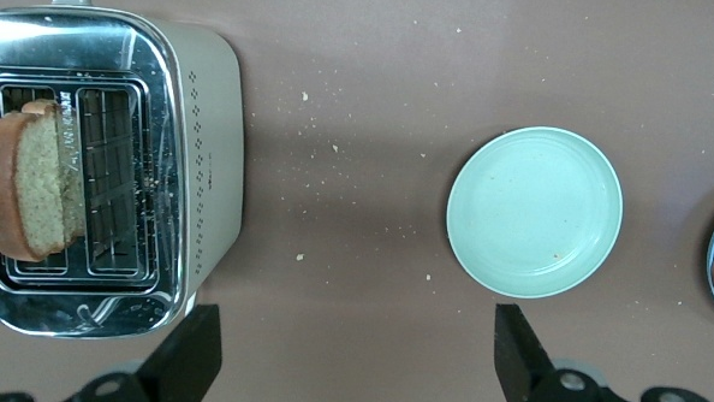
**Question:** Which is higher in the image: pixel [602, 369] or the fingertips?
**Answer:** In the image, the fingertips appear higher than pixel [602, 369].

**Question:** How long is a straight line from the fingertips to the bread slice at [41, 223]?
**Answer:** The gap between the jaw tips and the bread slice at [41, 223] is about 10 in.

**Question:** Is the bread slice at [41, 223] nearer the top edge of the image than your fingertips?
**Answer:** Yes.

